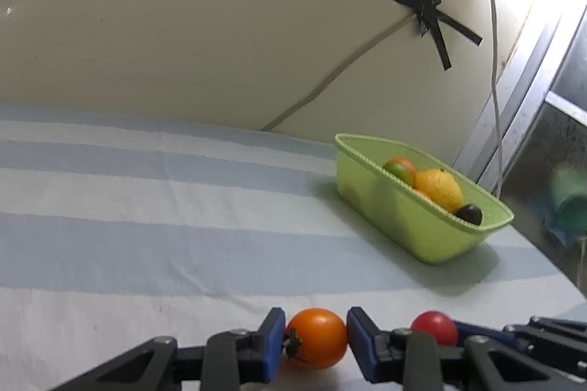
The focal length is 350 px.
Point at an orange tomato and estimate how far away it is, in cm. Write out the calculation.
Pixel: (318, 338)
Endpoints: (316, 307), (316, 370)
Size in pixels = 370 - 307 = 63 px
Real size ≈ 2.8 cm
Distance from the camera = focal length · real size / size in pixels = 350 · 2.8 / 63 = 15.6 cm
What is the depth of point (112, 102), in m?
0.338
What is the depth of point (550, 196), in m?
0.564
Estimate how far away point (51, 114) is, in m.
0.280
